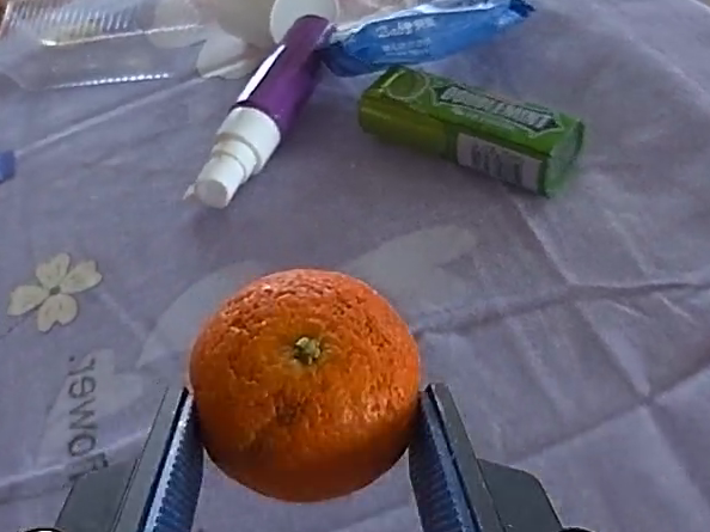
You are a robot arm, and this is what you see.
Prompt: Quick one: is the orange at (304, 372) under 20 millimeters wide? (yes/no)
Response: No.

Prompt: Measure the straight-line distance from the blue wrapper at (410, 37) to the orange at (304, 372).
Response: Approx. 196 millimeters.

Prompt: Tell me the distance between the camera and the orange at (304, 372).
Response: Approx. 111 millimeters.

